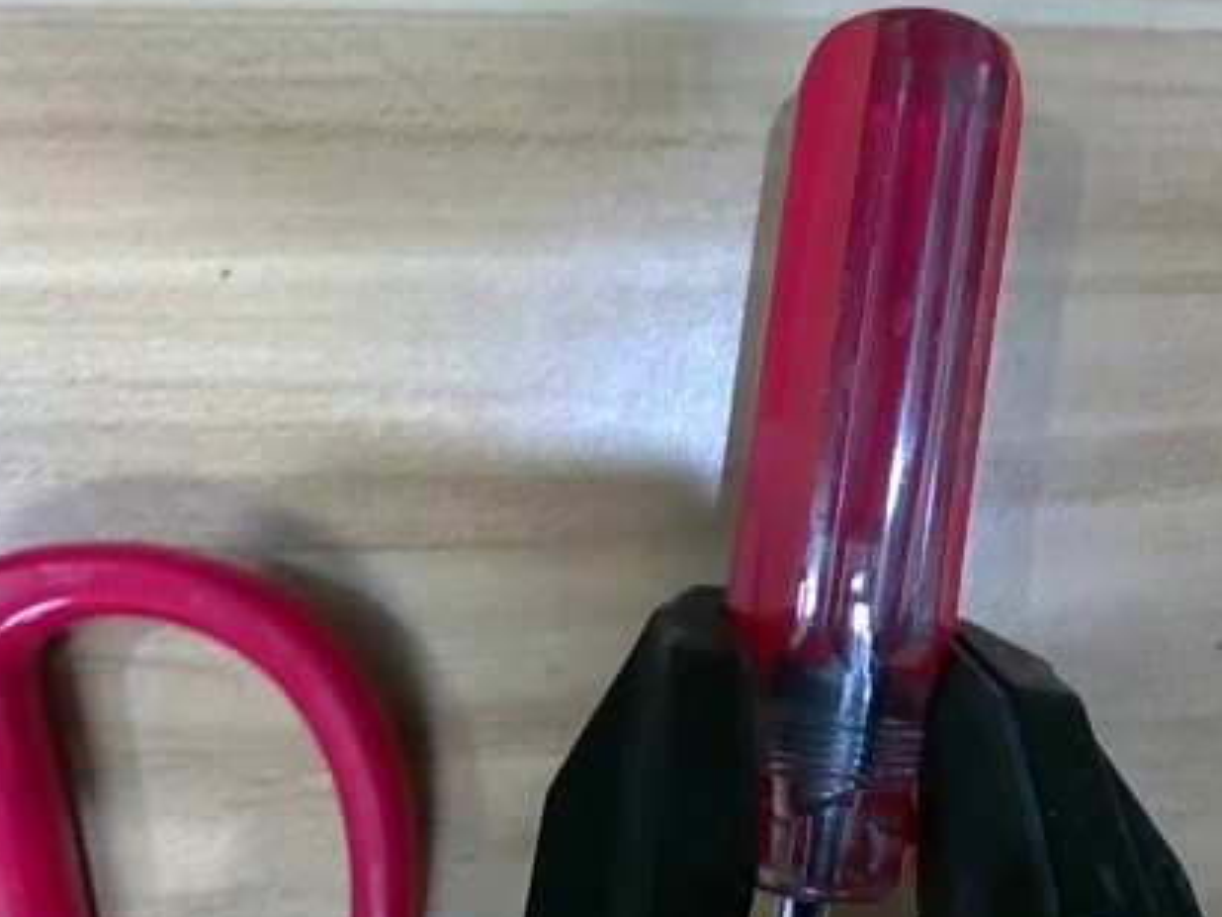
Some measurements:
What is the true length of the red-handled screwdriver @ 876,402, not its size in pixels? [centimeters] around 7.8 centimeters
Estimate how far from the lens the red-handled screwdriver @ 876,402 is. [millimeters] around 103 millimeters
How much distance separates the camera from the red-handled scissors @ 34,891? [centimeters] around 11.1 centimeters
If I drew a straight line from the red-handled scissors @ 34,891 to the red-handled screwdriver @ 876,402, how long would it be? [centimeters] around 9.1 centimeters
